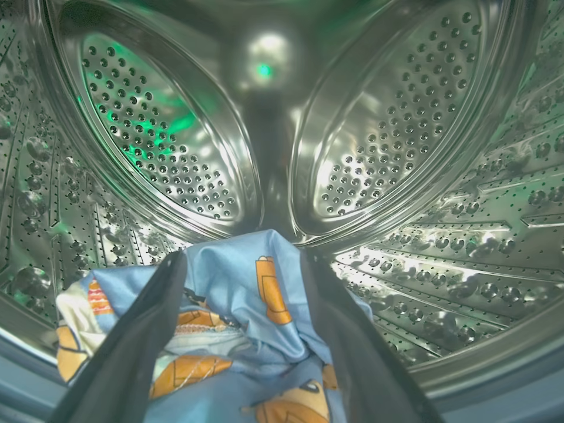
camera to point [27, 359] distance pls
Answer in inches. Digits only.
5
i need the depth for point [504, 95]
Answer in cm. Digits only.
30
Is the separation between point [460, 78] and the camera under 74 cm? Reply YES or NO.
YES
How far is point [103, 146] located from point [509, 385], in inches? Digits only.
17
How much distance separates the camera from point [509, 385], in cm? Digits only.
13
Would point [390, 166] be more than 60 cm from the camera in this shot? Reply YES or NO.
NO
